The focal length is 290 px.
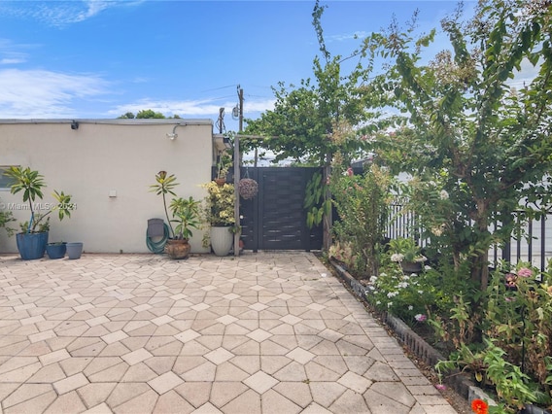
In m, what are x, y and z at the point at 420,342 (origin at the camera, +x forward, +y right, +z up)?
(2.27, 1.11, -1.04)

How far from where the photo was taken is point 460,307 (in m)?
1.98

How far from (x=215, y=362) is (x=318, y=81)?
5694 mm

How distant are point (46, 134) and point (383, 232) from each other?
23.0ft

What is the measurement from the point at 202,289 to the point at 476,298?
2.99m

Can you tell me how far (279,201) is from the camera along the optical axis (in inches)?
247

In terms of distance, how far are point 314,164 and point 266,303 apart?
4384 mm

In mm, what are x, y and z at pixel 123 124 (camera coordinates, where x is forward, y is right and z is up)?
(6080, -3294, 1776)

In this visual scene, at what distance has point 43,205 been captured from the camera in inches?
239

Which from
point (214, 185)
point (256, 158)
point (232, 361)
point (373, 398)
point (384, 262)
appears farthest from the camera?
point (256, 158)

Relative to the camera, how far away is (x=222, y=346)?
7.73 feet

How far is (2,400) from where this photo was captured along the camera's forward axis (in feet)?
5.38

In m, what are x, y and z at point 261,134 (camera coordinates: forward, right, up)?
(6.86, -0.35, 1.73)

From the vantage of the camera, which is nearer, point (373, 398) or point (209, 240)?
point (373, 398)

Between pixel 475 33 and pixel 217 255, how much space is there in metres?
5.16

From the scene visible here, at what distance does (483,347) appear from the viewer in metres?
1.98

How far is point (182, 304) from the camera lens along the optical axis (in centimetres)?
327

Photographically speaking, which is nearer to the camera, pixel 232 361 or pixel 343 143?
pixel 232 361

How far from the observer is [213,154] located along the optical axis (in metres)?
6.51

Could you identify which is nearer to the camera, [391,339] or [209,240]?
[391,339]

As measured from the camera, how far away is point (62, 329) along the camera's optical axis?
260 cm

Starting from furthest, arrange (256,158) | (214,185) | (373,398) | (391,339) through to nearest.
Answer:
(256,158) > (214,185) > (391,339) > (373,398)

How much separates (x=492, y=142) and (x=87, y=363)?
3.35 meters
